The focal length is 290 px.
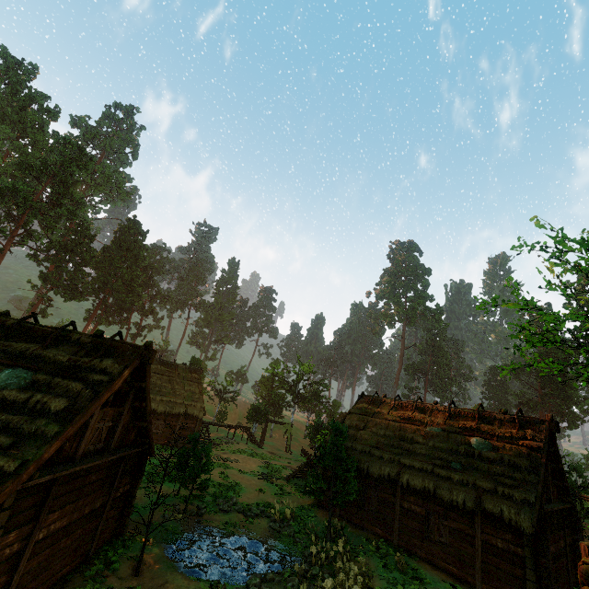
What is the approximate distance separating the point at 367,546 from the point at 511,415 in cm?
1098

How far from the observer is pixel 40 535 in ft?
27.6

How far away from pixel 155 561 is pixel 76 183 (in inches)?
2098

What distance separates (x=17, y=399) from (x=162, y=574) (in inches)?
340

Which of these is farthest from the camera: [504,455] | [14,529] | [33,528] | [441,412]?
[441,412]

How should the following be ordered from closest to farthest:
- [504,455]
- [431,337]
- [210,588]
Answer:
[210,588] < [504,455] < [431,337]

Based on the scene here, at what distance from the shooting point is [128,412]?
1261 centimetres

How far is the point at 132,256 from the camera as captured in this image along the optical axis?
53438mm

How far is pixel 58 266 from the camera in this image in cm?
4344

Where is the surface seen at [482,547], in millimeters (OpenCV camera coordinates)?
(8493, 11400, 13289)

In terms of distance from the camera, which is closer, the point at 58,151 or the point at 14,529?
the point at 14,529

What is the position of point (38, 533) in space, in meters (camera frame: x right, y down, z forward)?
(-7.13, 6.64, 8.19)

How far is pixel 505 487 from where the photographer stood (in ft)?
44.7

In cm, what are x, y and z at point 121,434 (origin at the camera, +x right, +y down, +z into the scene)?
(-730, 593, 1245)

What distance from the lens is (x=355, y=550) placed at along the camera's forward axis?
50.8 ft

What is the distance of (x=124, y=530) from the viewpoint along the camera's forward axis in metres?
12.9

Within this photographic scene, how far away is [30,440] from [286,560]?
1363 centimetres

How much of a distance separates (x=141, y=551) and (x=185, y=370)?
77.5ft

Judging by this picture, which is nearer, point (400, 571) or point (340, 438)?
point (400, 571)

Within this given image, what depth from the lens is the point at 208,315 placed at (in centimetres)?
6912

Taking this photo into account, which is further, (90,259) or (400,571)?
(90,259)

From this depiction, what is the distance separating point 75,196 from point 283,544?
53164 millimetres

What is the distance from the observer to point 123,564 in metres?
11.4
